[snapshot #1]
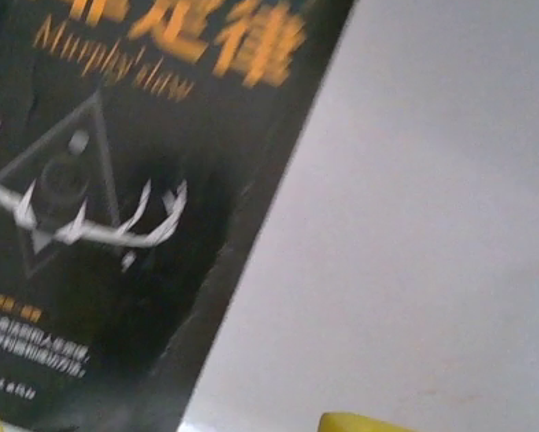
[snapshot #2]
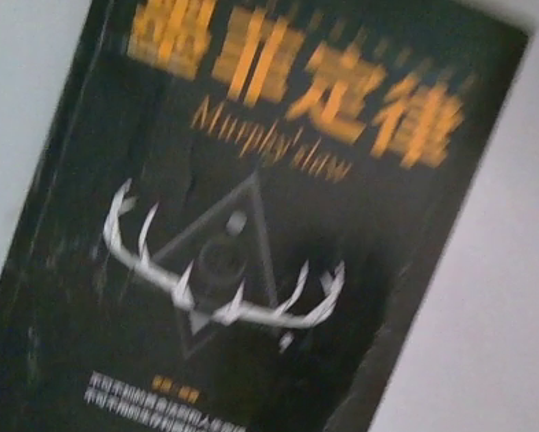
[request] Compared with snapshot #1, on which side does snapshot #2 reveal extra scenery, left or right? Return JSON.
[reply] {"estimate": "left"}
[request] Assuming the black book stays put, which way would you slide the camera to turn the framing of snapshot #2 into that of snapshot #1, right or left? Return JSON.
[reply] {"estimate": "right"}
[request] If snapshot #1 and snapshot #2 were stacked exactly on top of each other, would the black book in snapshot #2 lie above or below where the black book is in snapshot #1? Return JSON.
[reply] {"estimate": "below"}
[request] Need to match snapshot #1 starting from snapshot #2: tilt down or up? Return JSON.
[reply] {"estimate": "down"}
